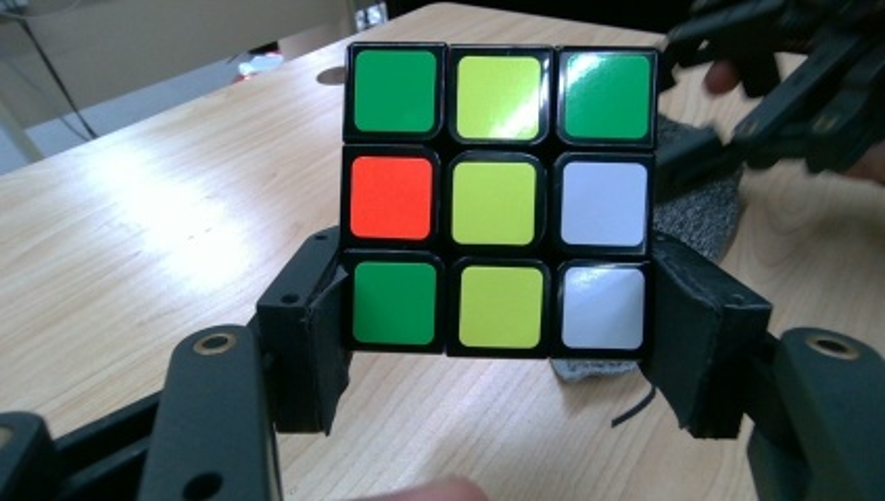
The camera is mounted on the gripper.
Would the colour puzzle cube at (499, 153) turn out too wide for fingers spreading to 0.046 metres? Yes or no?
Yes.
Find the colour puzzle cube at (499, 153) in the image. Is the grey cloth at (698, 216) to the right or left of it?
Right.
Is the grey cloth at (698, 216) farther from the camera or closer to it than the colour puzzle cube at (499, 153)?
Farther.
